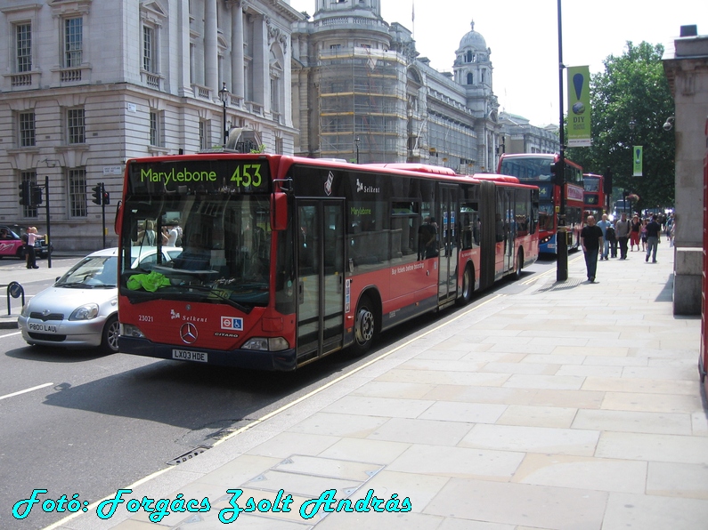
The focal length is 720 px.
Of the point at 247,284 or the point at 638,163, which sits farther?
the point at 638,163

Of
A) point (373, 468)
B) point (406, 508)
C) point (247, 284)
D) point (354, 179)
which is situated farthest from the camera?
point (354, 179)

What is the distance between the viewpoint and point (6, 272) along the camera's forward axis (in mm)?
28047

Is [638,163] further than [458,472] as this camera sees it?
Yes

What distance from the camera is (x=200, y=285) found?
8.59 m

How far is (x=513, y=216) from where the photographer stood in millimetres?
21453

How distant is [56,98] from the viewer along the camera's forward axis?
41969 millimetres

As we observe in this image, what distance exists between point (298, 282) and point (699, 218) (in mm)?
8838

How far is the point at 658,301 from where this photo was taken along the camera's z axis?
1560 cm

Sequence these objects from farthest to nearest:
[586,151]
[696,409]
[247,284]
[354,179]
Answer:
[586,151], [354,179], [247,284], [696,409]

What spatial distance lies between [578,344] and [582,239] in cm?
1007

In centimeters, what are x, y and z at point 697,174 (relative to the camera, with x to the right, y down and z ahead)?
(661, -174, 1376)

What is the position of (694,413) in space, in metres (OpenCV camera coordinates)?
(3.30, 1.44, 6.94)

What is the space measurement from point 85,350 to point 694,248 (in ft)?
35.7

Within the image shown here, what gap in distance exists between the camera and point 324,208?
372 inches

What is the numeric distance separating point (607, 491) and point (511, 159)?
28858mm

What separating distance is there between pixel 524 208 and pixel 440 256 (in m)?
9.48

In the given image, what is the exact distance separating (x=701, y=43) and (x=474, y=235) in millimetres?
6280

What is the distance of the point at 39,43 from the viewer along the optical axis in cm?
4225

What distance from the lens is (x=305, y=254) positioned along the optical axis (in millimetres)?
8875

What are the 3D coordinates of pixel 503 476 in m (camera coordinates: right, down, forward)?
(1.11, 1.57, 5.32)

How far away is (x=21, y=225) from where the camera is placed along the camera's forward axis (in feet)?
139

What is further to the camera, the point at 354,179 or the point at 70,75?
the point at 70,75
